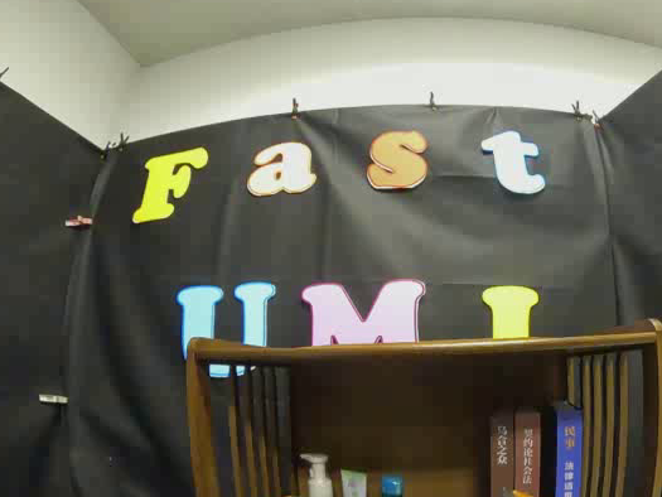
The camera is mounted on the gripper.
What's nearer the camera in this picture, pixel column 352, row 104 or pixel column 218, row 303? pixel column 218, row 303
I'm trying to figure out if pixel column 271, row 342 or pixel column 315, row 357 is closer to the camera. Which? pixel column 315, row 357
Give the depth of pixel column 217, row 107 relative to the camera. 1677 millimeters
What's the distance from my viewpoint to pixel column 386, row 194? 1221 millimeters
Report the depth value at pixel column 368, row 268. 1126 millimeters
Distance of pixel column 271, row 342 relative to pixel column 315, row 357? 727 millimeters
